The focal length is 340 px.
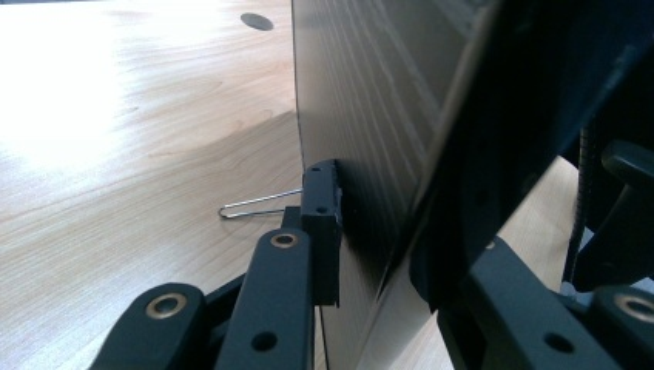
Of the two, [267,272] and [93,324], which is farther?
[93,324]

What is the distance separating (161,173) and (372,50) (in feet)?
0.810

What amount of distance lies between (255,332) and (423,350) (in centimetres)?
23.7

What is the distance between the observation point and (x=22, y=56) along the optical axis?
0.301 m

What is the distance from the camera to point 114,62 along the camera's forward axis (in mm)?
337

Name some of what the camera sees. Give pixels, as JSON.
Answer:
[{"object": "thin wire clip", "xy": [250, 204]}]

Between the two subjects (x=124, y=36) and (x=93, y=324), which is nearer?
(x=93, y=324)

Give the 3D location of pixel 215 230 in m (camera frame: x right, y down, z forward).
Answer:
(-0.085, 0.034, 0.255)

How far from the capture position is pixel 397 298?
0.072 metres

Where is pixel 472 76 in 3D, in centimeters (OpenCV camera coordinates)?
(1.7, -1.3, 3.8)

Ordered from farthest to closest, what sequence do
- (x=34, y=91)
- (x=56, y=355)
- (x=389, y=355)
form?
(x=34, y=91)
(x=56, y=355)
(x=389, y=355)

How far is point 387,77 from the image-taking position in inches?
2.51

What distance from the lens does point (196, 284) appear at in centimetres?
22.4

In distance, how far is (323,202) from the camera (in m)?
0.089

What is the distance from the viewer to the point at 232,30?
457 mm

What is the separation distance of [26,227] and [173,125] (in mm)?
136

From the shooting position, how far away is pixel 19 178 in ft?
0.755

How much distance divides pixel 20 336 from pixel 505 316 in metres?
0.235
